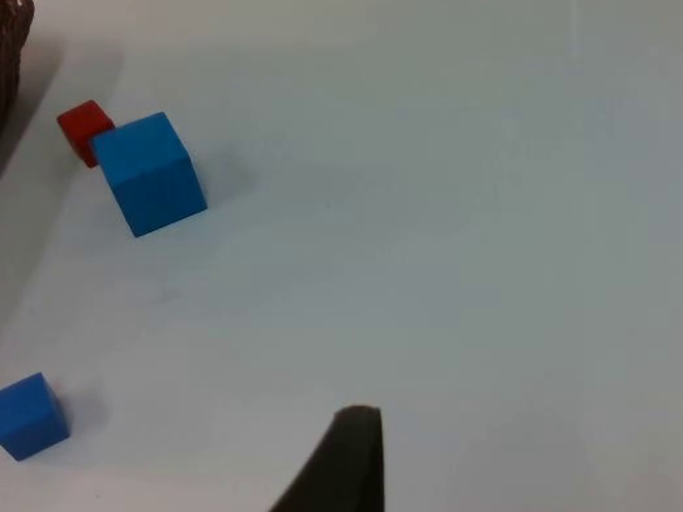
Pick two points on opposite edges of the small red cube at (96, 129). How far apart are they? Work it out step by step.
Actual span ≈ 3.0 cm
Endpoints: (71, 144), (111, 121)
Span in the image = sqrt((111 - 71)^2 + (144 - 121)^2) = 46 px
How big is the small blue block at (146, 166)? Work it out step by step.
Actual span ≈ 6.6 cm
Endpoints: (129, 124), (169, 222)
Span in the image = sqrt((169 - 129)^2 + (222 - 124)^2) = 106 px
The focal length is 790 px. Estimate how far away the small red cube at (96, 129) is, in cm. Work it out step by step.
Distance from the camera = focal length * actual span / span in the image = 790 * 3.0 / 46 = 51.5 cm
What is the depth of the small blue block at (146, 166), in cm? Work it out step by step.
Distance from the camera = focal length * actual span / span in the image = 790 * 6.6 / 106 = 49.2 cm
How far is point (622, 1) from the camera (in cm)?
66.8
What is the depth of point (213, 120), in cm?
58.4
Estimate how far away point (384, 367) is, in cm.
44.4
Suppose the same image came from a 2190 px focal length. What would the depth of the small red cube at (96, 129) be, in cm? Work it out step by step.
Distance from the camera = focal length * actual span / span in the image = 2190 * 3.0 / 46 = 142.8 cm
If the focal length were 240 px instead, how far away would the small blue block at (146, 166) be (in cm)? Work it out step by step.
Distance from the camera = focal length * actual span / span in the image = 240 * 6.6 / 106 = 14.9 cm
